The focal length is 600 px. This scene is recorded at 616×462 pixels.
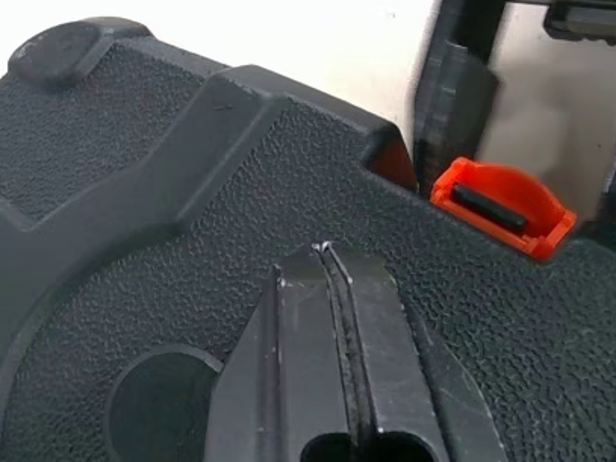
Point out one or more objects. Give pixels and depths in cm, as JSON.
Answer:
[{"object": "flat black moulded-plastic tool case", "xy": [93, 280], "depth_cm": 11.8}]

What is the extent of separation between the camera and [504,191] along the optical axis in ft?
0.414

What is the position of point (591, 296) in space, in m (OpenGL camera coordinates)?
(0.046, -0.011, -0.101)

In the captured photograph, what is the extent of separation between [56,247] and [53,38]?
0.062m

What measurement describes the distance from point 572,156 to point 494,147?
0.79 inches

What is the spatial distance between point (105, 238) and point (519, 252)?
0.079 metres

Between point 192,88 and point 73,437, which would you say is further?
point 192,88

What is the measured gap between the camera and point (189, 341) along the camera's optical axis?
0.355ft

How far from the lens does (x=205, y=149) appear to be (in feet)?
0.413

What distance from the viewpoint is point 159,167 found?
0.414 ft

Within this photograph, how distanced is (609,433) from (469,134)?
0.268 ft

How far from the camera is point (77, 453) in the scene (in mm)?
103

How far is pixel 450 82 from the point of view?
0.145 metres

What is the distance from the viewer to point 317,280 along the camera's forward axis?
0.082 metres

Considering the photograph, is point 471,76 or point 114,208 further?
point 471,76

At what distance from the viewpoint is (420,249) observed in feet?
0.357

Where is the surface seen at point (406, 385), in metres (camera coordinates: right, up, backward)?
(0.011, -0.017, -0.066)

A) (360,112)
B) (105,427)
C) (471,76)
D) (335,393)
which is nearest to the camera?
(335,393)
